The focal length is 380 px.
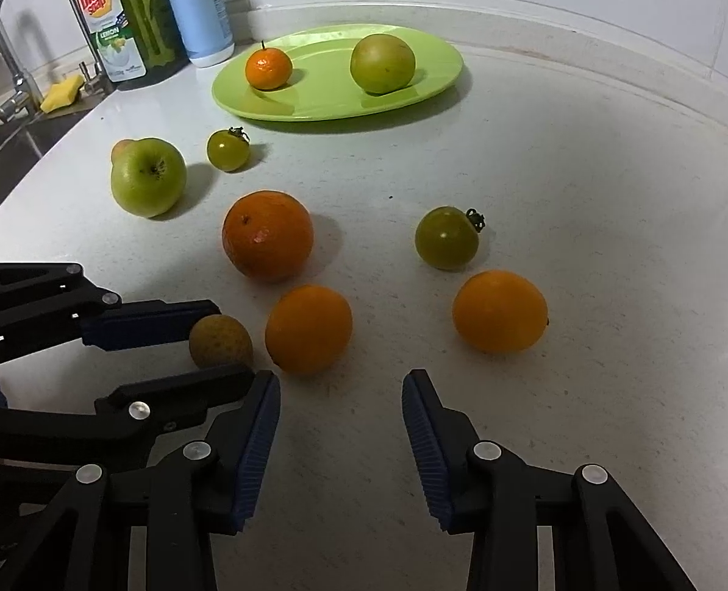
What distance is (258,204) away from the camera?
0.157m

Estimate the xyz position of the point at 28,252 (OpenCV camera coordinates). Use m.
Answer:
(-0.265, -0.031, 0.208)

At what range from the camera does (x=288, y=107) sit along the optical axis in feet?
0.837

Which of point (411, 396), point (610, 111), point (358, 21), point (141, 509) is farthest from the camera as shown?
point (358, 21)

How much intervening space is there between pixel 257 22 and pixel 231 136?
29.1cm

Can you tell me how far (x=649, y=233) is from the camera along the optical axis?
0.182 metres

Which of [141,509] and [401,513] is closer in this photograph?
[141,509]

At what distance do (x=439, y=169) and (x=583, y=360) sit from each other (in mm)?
138

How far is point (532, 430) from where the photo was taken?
0.131 meters

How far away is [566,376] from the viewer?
5.59 inches

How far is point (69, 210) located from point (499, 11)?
46.0 cm

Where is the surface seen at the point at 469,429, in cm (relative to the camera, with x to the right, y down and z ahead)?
(2.8, 3.5, 9.1)

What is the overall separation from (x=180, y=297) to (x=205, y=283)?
1.5 centimetres

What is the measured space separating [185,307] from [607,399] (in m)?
0.184

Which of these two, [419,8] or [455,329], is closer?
[455,329]

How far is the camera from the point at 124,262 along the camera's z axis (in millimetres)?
193

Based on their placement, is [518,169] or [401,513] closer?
[401,513]

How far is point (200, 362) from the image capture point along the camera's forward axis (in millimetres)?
136

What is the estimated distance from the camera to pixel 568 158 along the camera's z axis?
0.221 meters

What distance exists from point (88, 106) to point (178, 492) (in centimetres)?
61.6

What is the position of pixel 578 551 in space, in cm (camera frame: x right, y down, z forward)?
(4.3, 5.1, 5.2)

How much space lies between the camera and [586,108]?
0.261m

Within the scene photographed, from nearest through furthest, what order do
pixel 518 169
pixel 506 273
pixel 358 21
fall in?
pixel 506 273
pixel 518 169
pixel 358 21
